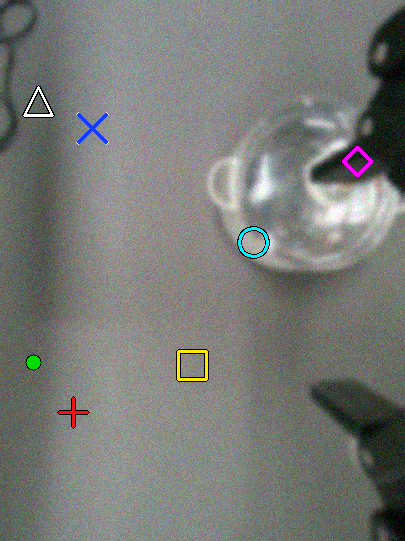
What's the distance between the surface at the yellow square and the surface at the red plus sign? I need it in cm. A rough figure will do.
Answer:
Around 21 cm
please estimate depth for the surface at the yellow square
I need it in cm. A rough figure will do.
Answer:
Around 58 cm
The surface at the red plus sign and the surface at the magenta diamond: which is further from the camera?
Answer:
The surface at the red plus sign
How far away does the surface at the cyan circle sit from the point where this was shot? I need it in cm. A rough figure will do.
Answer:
Around 48 cm
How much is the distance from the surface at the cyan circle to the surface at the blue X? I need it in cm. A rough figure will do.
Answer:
Around 33 cm
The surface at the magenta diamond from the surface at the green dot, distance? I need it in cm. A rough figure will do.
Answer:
Around 57 cm
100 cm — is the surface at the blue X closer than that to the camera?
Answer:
Yes
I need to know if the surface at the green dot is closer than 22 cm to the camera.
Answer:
No
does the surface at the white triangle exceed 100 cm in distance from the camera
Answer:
No
